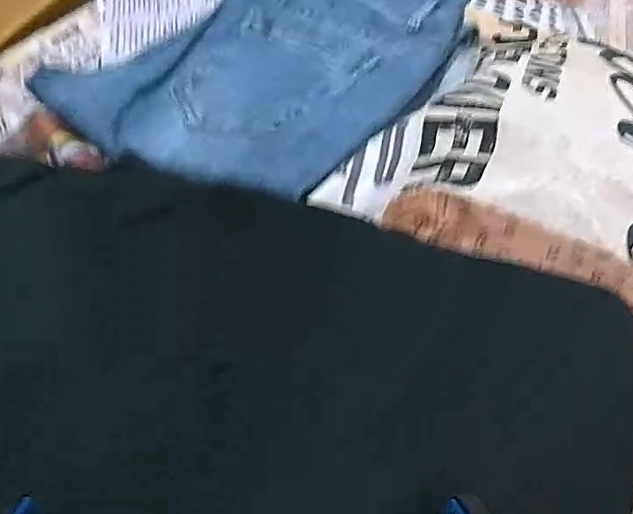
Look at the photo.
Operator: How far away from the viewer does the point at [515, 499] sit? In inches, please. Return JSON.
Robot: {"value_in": 5.0}
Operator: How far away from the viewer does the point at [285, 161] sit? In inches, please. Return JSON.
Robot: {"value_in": 11.6}
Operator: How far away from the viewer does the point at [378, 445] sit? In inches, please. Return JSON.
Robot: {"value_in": 5.5}
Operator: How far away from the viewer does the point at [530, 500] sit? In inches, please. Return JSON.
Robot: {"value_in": 5.0}
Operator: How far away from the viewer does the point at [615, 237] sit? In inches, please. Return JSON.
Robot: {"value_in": 9.0}
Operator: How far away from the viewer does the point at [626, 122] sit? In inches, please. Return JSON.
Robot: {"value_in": 11.0}
